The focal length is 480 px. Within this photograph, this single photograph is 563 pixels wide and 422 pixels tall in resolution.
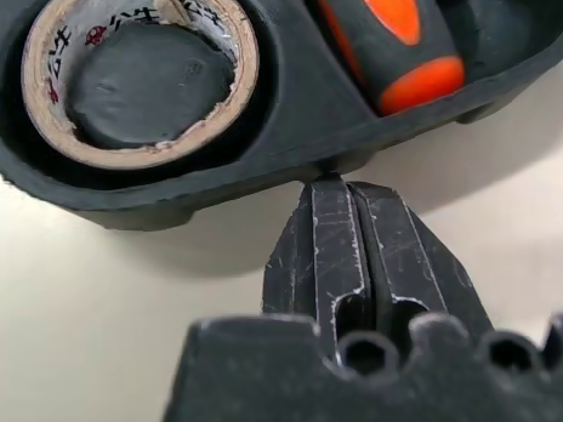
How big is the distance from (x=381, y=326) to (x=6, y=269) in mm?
96

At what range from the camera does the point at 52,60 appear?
106mm

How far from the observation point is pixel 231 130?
10.3 centimetres

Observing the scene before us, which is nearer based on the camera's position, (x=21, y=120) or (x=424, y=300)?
(x=424, y=300)

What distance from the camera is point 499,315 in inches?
4.54

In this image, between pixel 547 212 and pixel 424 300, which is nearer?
pixel 424 300

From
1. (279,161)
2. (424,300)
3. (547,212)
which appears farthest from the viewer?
(547,212)

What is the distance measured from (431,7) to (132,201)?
0.278 ft

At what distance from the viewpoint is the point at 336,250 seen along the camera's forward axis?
71 mm

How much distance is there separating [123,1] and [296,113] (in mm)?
50

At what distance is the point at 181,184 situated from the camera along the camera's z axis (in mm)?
96

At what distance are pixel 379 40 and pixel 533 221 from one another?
0.205ft

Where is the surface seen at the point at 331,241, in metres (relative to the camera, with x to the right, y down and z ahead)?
(0.008, 0.005, 0.073)

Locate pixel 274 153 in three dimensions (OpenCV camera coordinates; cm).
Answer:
(-0.1, -1.2, 10.2)

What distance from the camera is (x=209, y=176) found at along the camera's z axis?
9.7cm

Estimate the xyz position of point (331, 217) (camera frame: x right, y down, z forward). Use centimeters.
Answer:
(0.8, 0.1, 7.8)

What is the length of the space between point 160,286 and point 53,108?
0.047 m

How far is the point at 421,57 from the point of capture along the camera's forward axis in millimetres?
111

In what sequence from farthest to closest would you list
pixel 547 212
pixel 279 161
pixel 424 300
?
pixel 547 212
pixel 279 161
pixel 424 300

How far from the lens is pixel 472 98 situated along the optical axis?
105 millimetres

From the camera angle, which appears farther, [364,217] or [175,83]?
[175,83]

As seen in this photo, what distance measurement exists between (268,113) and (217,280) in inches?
1.65

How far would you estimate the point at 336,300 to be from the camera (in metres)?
0.064
